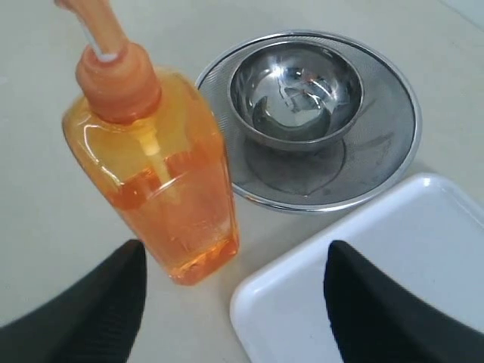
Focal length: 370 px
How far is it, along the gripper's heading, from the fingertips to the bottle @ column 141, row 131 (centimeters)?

8.7 cm.

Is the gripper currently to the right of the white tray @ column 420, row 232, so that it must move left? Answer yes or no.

No.

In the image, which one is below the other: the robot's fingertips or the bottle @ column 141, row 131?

The robot's fingertips.

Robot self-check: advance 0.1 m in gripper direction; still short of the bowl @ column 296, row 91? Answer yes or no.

Yes.

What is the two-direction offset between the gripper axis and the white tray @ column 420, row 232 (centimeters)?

Right by 17.6 cm and down by 11.3 cm.

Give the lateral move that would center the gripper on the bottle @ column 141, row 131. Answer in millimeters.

Left by 50 mm.

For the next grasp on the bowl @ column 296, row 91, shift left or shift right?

Right.

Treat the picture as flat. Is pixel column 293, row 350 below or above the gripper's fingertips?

Below.

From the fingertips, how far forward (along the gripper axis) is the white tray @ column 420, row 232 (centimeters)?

21.2 cm.

